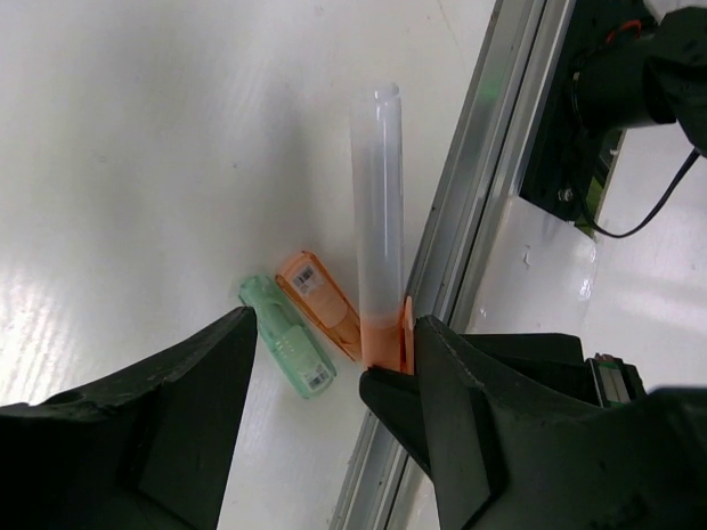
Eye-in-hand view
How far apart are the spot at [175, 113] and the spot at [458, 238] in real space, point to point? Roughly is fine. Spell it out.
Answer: Twenty-one centimetres.
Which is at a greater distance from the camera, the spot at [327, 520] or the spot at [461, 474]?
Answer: The spot at [327, 520].
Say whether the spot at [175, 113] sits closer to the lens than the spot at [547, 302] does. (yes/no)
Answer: Yes.
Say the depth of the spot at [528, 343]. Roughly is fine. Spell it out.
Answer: Eighteen centimetres.
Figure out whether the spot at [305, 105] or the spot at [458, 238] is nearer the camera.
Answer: The spot at [305, 105].
